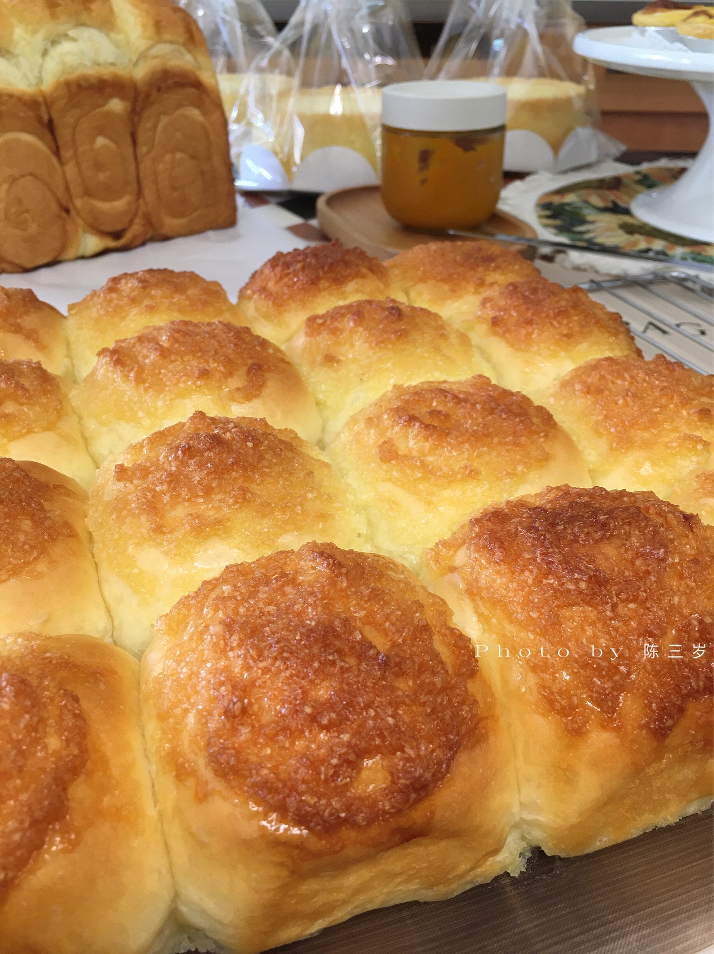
Prompt: What width must the gripper clear to close on the glass jar of orange jam? In metres, please. No need to be exact.
Response: 0.08 m

Prompt: Tell me the actual length of the round wooden tray at (386, 233). In metres, please. No need to be exact.
Response: 0.15 m

Prompt: How much does the white jar lid measure along its longest side? In metres, please. No need to be exact.
Response: 0.08 m

Prompt: What's the camera's distance to the glass jar of orange jam? In metres, please. No need to be exact.
Response: 0.72 m

Prompt: How far does the camera sit from the white jar lid? In metres, please. No need to be exact.
Response: 0.71 m

